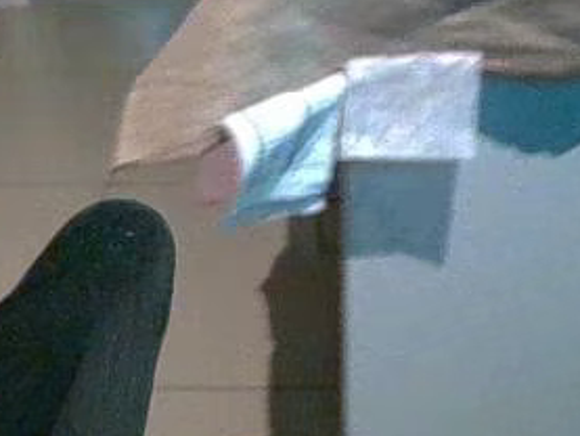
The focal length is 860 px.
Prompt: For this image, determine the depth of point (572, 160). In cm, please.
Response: 47.6 centimetres.

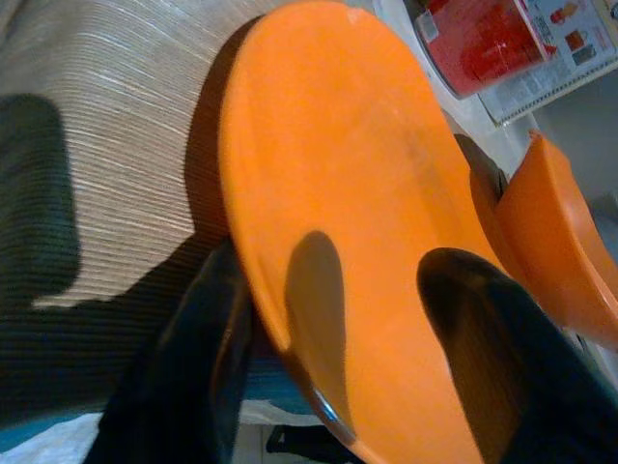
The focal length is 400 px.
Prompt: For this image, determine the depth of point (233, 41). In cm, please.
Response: 13.6 centimetres.

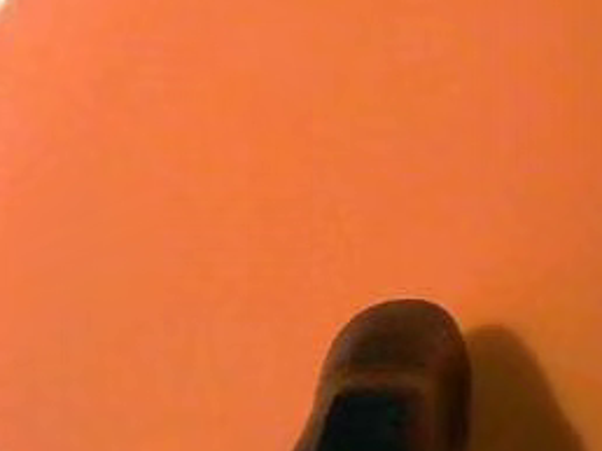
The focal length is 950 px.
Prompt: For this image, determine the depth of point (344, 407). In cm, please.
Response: 7.3 centimetres.

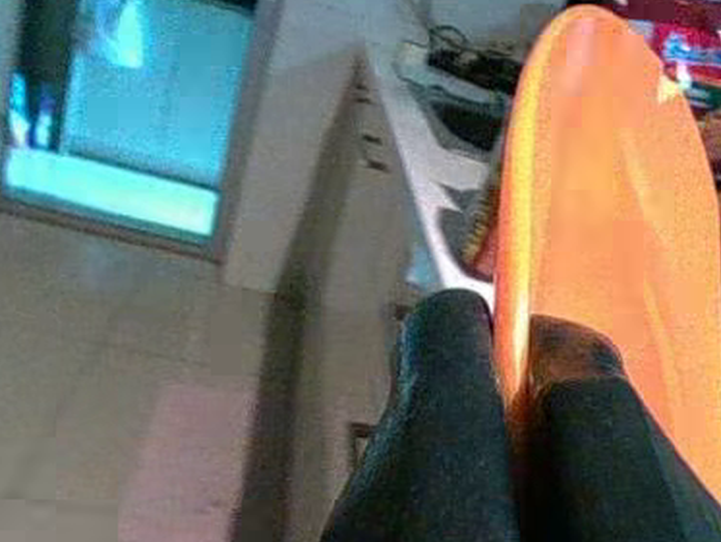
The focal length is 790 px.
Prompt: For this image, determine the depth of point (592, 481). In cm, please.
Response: 6.2 centimetres.

